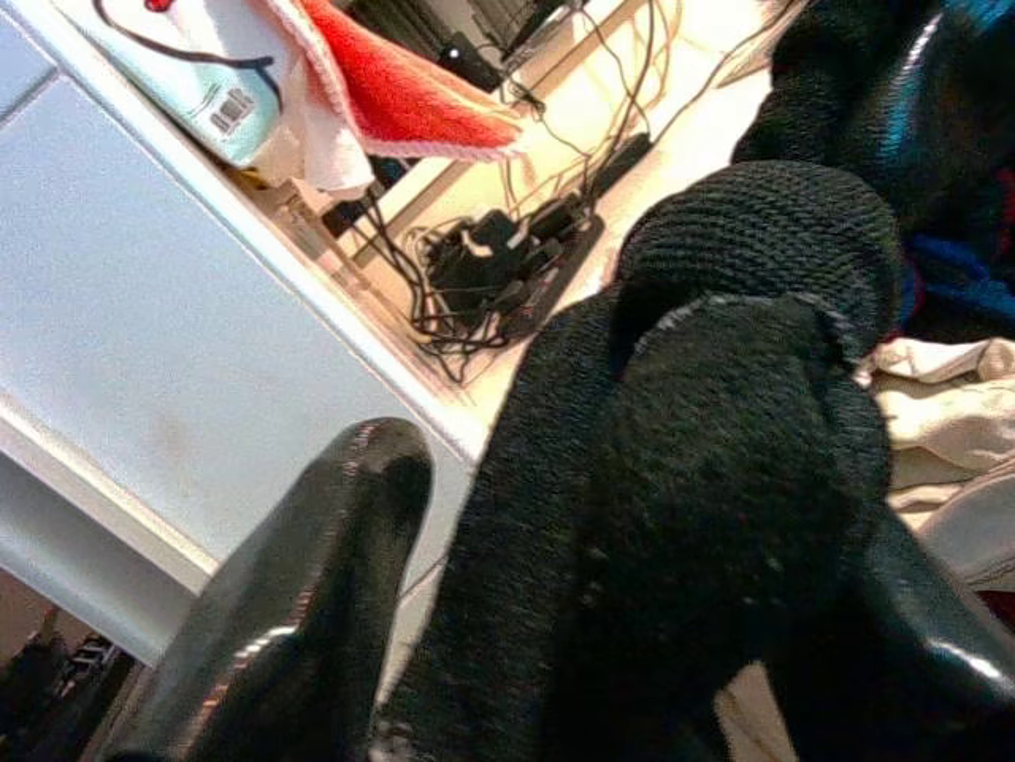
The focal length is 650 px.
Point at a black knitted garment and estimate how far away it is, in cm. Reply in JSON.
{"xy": [677, 488], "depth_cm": 5.4}
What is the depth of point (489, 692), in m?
0.063
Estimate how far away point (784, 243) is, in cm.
6.5
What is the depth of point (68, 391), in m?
0.277
